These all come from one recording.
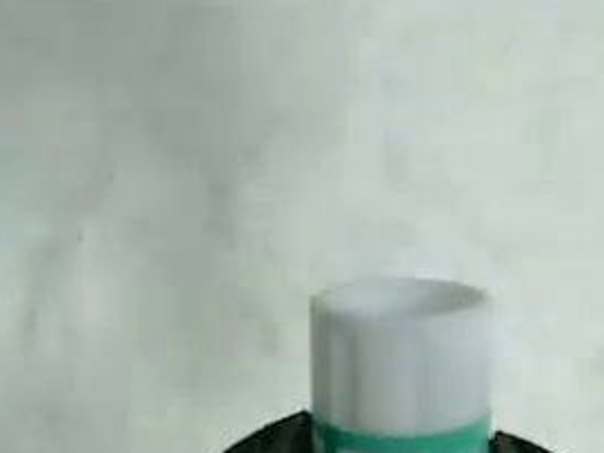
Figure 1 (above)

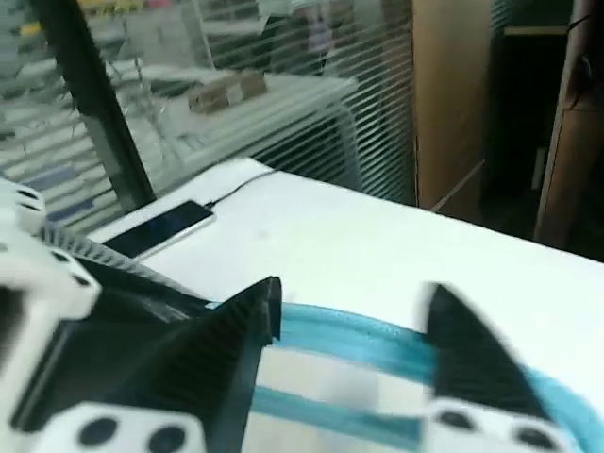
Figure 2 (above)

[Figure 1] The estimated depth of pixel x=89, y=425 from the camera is 205 millimeters.
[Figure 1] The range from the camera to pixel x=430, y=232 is 197 millimeters.
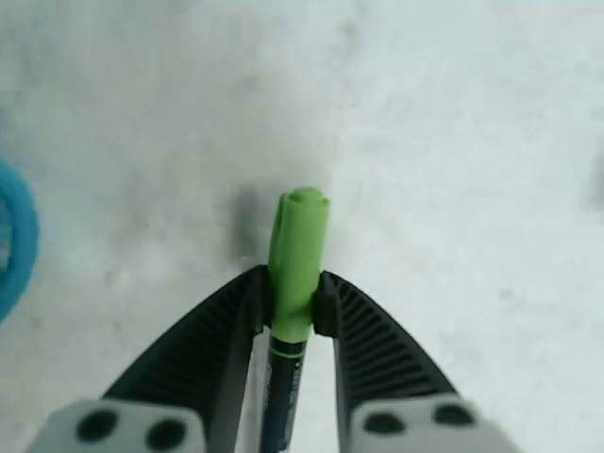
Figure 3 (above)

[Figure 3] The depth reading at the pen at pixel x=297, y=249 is 116 millimeters.
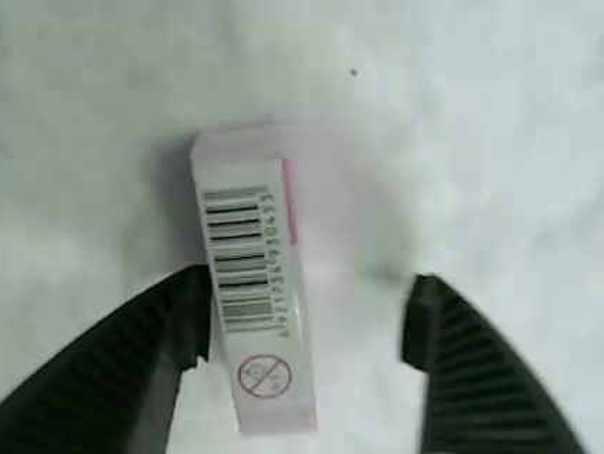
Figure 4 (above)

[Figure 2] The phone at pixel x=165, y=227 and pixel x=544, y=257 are 421 millimeters apart.
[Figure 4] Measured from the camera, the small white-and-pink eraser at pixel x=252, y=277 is 124 millimeters away.
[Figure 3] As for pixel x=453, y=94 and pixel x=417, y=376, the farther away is pixel x=453, y=94.
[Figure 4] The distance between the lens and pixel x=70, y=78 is 114 millimeters.
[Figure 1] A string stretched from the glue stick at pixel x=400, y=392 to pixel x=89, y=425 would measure 103 millimeters.
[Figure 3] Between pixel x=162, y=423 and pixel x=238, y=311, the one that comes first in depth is pixel x=162, y=423.
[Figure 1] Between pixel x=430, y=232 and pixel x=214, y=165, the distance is 44 millimeters.
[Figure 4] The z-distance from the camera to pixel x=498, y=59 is 120 millimeters.
